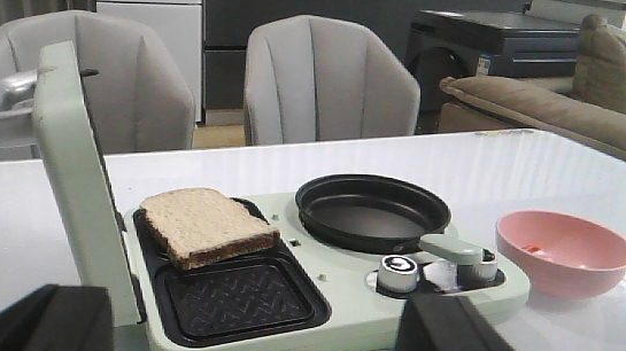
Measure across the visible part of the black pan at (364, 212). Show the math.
Physical size ≈ 16.6 cm
Edge pixels: (299, 213), (449, 213)
Apparent size = 449 − 299 = 150 px
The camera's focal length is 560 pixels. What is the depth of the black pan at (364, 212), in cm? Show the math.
Depth = focal length × physical size ÷ apparent size = 560 × 16.6 ÷ 150 = 62.0 cm
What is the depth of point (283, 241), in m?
0.561
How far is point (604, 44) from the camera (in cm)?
185.2
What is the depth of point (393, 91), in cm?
144.1
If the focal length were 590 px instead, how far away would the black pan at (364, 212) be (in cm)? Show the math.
Depth = focal length × physical size ÷ apparent size = 590 × 16.6 ÷ 150 = 65.3 cm
